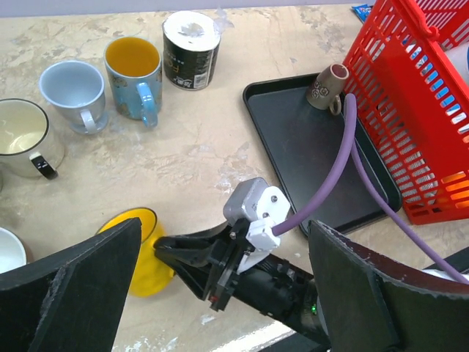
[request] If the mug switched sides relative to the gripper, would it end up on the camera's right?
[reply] Yes.
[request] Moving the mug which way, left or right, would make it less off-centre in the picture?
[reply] Right.
